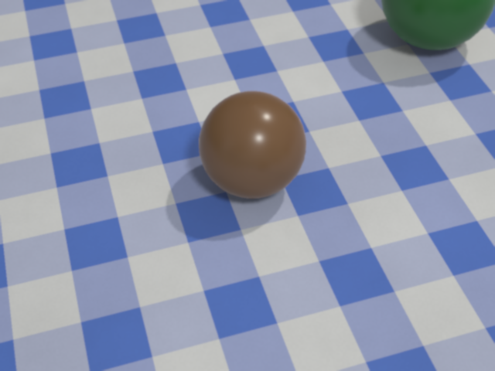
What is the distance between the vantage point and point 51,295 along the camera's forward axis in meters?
0.260

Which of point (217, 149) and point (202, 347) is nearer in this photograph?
point (202, 347)

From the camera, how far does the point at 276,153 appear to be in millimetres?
263

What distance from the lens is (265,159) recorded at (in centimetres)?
26.3

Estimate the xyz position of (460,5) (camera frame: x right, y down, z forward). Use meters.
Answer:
(0.089, -0.075, 0.317)

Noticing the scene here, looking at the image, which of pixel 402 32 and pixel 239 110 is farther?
pixel 402 32

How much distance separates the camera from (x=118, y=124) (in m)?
0.320

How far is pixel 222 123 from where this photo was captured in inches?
10.46

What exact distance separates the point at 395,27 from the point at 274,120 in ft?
0.339

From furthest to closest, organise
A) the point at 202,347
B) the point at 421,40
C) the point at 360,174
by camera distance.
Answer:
the point at 421,40 > the point at 360,174 > the point at 202,347

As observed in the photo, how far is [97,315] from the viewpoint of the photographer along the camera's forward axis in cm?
25.4

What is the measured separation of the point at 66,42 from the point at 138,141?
0.080 m

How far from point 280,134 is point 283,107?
0.012 m

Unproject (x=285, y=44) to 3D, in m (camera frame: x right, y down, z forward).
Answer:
(0.018, -0.066, 0.356)

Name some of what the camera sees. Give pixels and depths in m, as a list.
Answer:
- ball (252,144): 0.261 m

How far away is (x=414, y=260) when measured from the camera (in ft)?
0.880

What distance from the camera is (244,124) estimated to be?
26.2 centimetres

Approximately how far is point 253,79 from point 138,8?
81 mm
